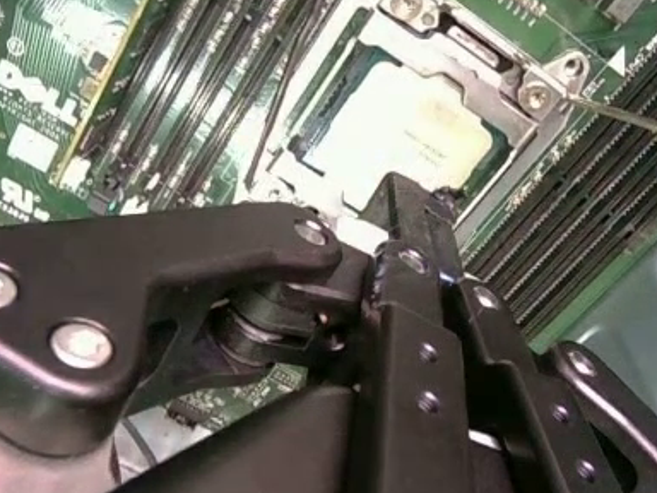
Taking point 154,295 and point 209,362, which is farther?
point 209,362

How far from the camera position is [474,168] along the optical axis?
0.681ft

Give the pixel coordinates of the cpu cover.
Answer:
(406, 11)

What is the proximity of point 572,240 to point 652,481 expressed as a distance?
0.13 m

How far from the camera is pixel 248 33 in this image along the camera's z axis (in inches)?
7.63

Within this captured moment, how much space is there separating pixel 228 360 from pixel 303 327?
0.042 ft

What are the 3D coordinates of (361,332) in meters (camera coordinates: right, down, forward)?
(0.005, 0.013, 0.103)

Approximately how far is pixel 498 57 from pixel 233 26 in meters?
0.08

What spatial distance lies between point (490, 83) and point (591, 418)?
11.1 centimetres

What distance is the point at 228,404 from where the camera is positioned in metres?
0.27

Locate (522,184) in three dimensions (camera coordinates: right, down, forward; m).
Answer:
(0.062, -0.020, 0.212)

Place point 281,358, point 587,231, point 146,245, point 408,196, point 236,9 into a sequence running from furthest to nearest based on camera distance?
point 587,231 → point 236,9 → point 408,196 → point 281,358 → point 146,245

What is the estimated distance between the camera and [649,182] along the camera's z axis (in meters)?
0.21

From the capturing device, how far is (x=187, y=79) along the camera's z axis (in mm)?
201

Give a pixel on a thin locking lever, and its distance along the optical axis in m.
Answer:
[656,127], 0.152 m

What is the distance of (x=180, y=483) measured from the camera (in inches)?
2.54

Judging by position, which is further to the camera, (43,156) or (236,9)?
(43,156)

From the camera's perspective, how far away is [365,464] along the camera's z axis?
0.07 m

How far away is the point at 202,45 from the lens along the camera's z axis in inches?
7.69
